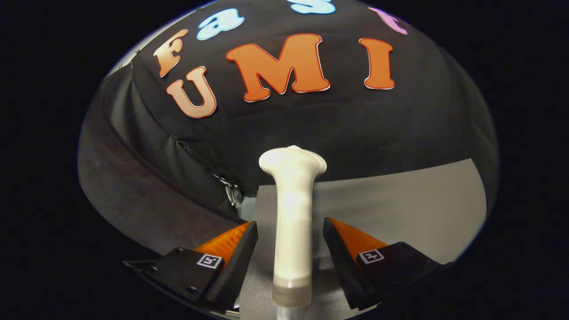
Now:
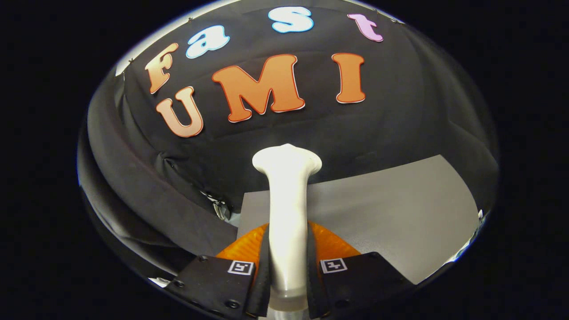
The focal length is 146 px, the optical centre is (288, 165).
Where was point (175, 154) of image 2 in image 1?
[187, 135]
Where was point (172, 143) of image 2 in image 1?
[183, 125]
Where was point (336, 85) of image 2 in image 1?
[364, 69]
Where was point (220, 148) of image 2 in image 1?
[235, 130]
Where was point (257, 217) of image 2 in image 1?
[270, 217]
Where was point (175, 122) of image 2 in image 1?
[186, 103]
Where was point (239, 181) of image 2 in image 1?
[254, 164]
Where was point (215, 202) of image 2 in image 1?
[227, 185]
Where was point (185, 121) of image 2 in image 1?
[197, 101]
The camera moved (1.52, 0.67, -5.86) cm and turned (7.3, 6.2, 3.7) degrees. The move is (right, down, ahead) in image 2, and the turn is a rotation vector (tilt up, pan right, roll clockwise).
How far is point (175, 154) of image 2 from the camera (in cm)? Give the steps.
Same point in image 1: (187, 135)
Lens distortion: too large to triangulate
Depth: about 79.3 cm
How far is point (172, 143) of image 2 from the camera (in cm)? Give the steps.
Same point in image 1: (183, 125)
Lens distortion: too large to triangulate
Depth: about 72.9 cm
